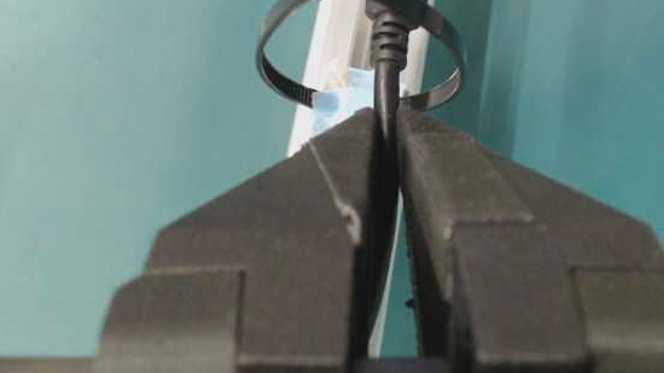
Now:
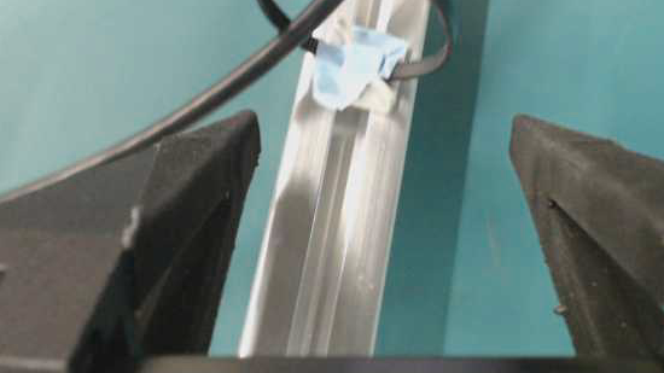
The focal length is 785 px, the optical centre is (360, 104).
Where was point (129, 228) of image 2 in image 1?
on the gripper
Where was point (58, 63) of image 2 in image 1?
[49, 101]
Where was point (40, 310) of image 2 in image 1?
on the gripper
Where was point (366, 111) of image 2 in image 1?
hidden
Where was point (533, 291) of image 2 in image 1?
hidden
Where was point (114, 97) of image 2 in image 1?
[106, 136]
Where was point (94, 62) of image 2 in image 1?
[86, 100]
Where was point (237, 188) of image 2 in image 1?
on the gripper
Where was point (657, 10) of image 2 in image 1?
[660, 41]
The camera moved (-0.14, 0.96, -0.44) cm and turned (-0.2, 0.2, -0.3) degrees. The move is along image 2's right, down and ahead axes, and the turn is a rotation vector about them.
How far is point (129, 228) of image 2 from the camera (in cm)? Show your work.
Same point in image 1: it moves with the camera, so can't triangulate
Depth ≈ 9.0 cm
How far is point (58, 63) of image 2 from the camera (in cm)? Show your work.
Same point in image 1: (49, 101)
Lens distortion: small
With the camera's turn undone = (49, 101) rotated by (0.2, -0.2, 0.3) degrees = (46, 97)
Parallax in y = 97 − 63 = 34 px
Pixels from centre = 97 − 104 = -7 px
Depth = (focal length × move down − pixels from centre × move ahead) / parallax = (785 × 0.96 − (-7) × (-0.44)) / 34 = (753.6 − 3.08) / 34 = 750.52 / 34 = 22.1 cm
